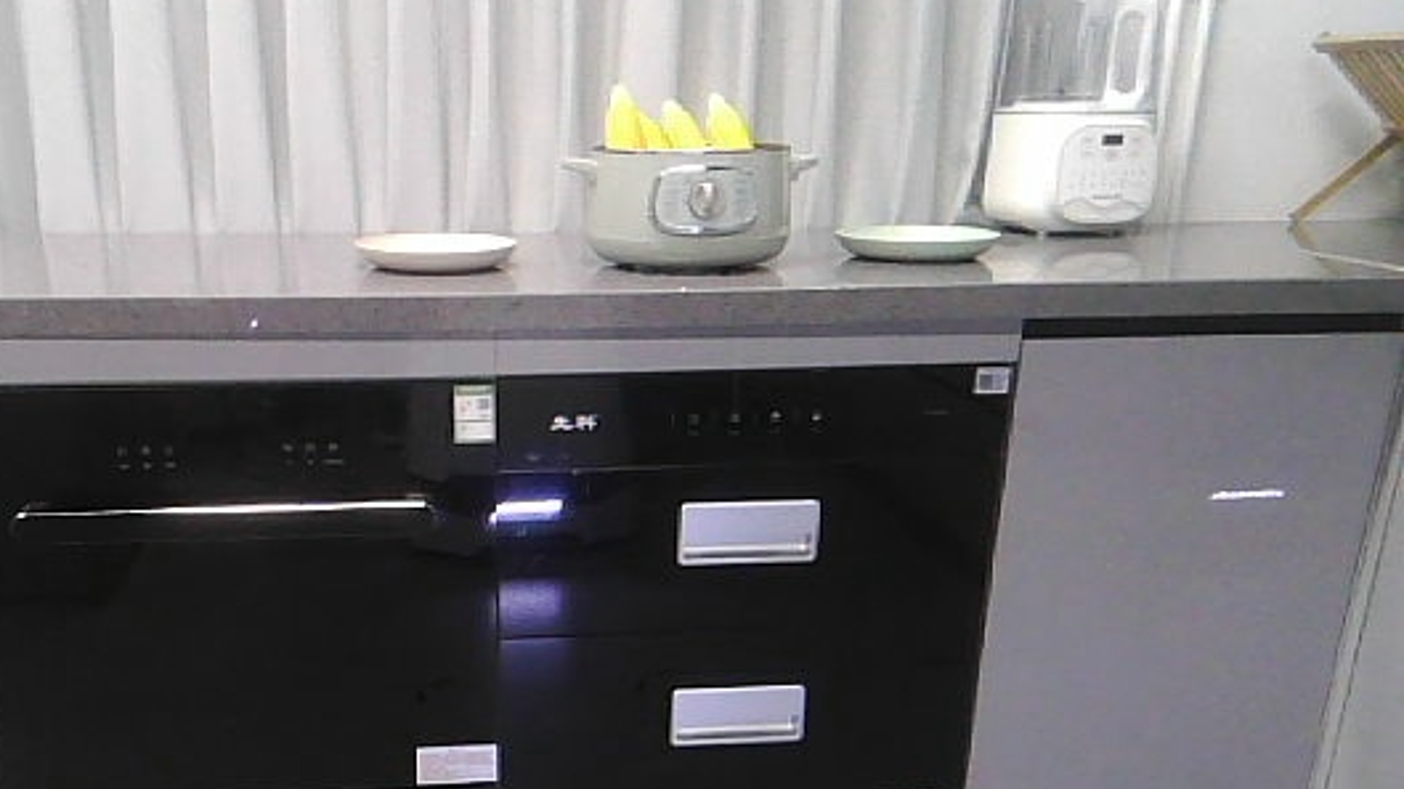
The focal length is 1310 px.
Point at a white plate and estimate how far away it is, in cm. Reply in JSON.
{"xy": [404, 253], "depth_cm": 150.8}
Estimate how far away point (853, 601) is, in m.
1.568
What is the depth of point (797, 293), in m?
1.418
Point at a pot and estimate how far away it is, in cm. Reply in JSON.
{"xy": [664, 208], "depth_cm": 147.7}
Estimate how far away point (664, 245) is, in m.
1.491
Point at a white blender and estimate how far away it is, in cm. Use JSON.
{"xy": [1070, 163], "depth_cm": 181.6}
